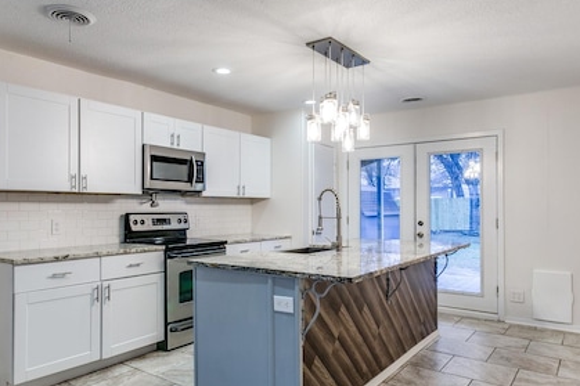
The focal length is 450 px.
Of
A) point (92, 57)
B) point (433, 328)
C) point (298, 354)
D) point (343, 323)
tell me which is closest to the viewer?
point (298, 354)

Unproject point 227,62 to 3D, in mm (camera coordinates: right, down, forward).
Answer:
(-503, -1033, 3619)

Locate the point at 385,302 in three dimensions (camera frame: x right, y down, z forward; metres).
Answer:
(0.68, 0.79, 3.31)

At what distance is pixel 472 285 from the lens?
16.8 feet

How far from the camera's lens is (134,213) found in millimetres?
4083

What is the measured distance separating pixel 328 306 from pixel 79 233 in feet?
7.50

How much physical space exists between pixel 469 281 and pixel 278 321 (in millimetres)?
3461

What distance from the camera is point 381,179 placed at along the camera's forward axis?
223 inches

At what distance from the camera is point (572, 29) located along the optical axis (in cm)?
315

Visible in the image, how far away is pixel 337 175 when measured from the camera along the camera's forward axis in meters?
5.92

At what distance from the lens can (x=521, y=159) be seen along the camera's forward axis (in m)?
4.87

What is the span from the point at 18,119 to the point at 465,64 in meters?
3.42

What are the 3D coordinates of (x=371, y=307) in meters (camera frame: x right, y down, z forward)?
(0.54, 0.78, 3.10)

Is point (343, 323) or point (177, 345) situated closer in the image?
point (343, 323)

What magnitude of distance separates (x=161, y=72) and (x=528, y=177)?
375 cm

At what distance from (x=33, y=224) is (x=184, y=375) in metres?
1.63

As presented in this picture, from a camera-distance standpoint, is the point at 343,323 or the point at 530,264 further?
the point at 530,264

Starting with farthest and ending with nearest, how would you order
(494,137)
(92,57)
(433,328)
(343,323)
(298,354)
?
(494,137), (433,328), (92,57), (343,323), (298,354)

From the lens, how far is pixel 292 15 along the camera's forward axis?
9.12ft

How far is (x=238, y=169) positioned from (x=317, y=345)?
2891mm

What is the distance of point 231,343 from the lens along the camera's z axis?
254 centimetres

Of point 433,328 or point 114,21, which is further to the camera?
point 433,328

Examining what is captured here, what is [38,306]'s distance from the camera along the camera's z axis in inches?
111
